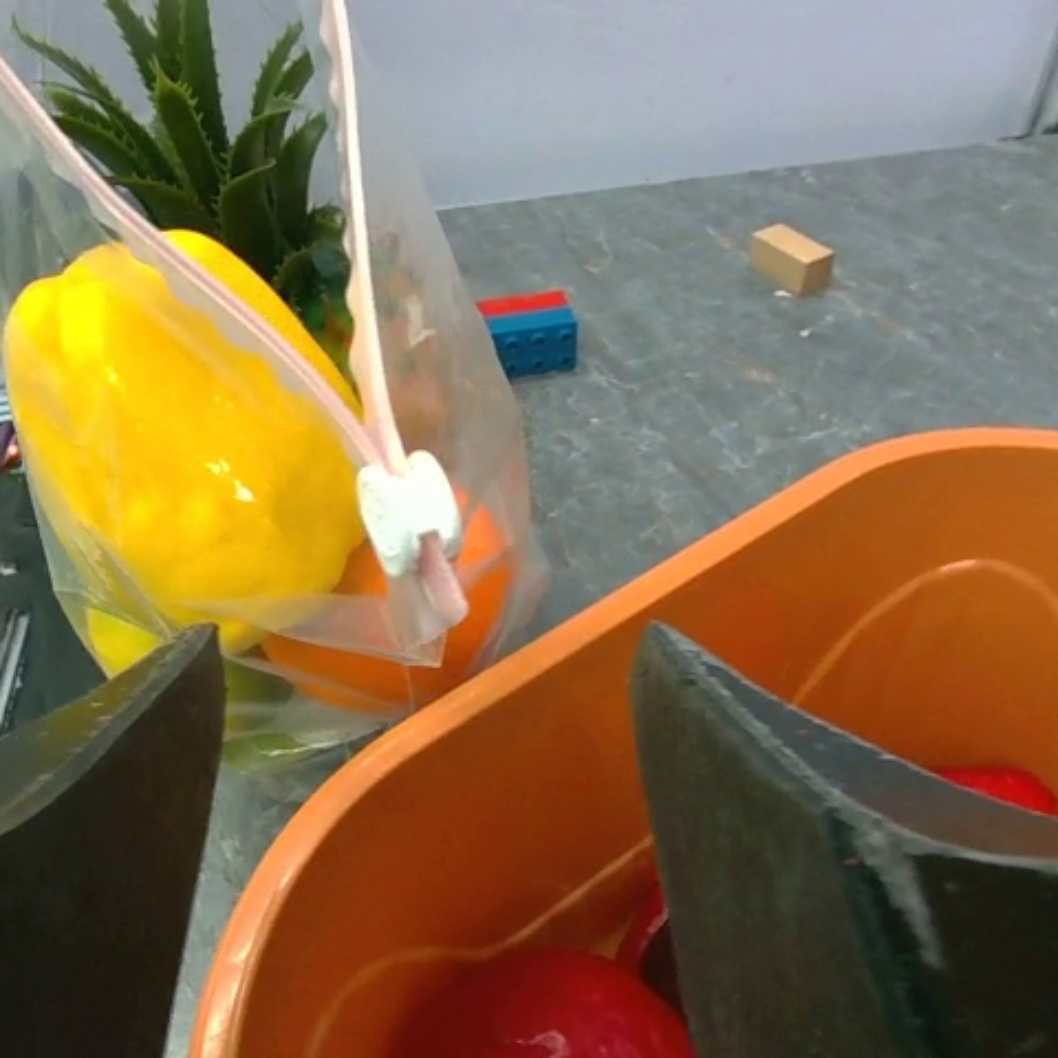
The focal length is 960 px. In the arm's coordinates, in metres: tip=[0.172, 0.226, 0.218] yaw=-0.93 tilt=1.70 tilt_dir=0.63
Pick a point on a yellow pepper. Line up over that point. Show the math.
Yellow pepper: pixel (184, 457)
Going straight down, the gripper lands at: (460, 980)
Offset right in the picture ≈ -0.049 m
Offset up in the picture ≈ 0.051 m
Picture right, in the arm's axes = (cos(yaw), sin(yaw)) = (cos(-0.93), sin(-0.93)) = (0.598, -0.802)
Picture up, in the arm's axes = (-sin(yaw), cos(yaw)) = (0.802, 0.598)
Move = offset right × picture right + offset up × picture up = -0.049 × (0.598, -0.802) + 0.051 × (0.802, 0.598) = (0.012, 0.070) m
New position = tip + move = (0.172, 0.226) + (0.012, 0.070) = (0.184, 0.296) m
Distance to move = √(0.012² + 0.070²) = 0.071 m
Lined up before the move (within 0.02 m)? 0.071 ≥ 0.02, so no
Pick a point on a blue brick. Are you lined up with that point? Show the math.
Blue brick: pixel (534, 336)
Going straight down, the gripper lands at: (460, 980)
Offset right in the picture ≈ 0.047 m
Offset up in the picture ≈ 0.384 m
Picture right, in the arm's axes = (cos(yaw), sin(yaw)) = (cos(-0.93), sin(-0.93)) = (0.598, -0.802)
Picture up, in the arm's axes = (-sin(yaw), cos(yaw)) = (0.802, 0.598)
Move = offset right × picture right + offset up × picture up = 0.047 × (0.598, -0.802) + 0.384 × (0.802, 0.598) = (0.336, 0.192) m
New position = tip + move = (0.172, 0.226) + (0.336, 0.192) = (0.508, 0.418) m
Distance to move = √(0.336² + 0.192²) = 0.387 m
Lined up (within 0.02 m)? 0.387 ≥ 0.02, so no
